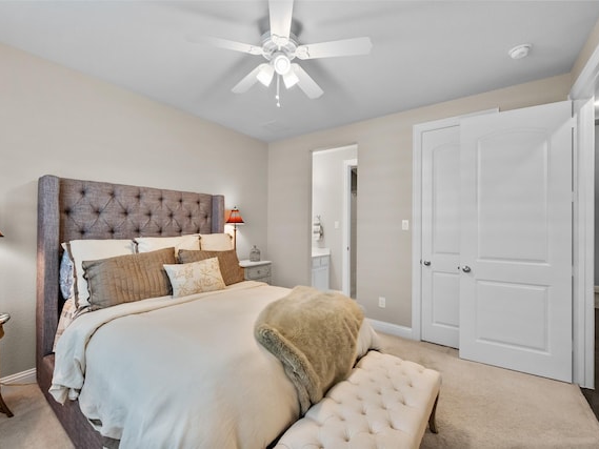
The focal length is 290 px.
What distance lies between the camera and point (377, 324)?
3.35m

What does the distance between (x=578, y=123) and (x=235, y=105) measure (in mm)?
2886

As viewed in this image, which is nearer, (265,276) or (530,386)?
(530,386)

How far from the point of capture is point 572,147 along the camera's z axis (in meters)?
2.33

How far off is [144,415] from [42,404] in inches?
58.5

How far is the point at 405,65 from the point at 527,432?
8.38 ft

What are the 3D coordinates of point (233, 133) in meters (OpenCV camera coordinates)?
(-0.86, -1.18, 3.67)

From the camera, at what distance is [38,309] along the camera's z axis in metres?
2.02

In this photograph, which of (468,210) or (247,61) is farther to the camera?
(468,210)

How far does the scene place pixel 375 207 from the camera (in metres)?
3.39

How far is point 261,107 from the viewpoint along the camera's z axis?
3.03 metres

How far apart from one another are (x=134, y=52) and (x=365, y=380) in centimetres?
261

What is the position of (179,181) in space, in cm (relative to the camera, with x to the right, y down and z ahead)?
(-129, -46, 303)

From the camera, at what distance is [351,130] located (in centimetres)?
356

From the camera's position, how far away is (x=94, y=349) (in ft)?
4.59

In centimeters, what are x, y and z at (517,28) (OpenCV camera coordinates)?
(138, -125, 192)

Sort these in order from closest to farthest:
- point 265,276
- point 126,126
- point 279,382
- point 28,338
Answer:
point 279,382, point 28,338, point 126,126, point 265,276

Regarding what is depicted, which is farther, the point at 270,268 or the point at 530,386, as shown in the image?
the point at 270,268

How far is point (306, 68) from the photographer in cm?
229

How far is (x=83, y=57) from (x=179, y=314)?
2.05m

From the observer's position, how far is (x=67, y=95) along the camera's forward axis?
87.1 inches

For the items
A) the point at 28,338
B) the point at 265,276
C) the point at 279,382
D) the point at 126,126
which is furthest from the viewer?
the point at 265,276

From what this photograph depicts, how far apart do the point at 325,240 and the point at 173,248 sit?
3.06 meters
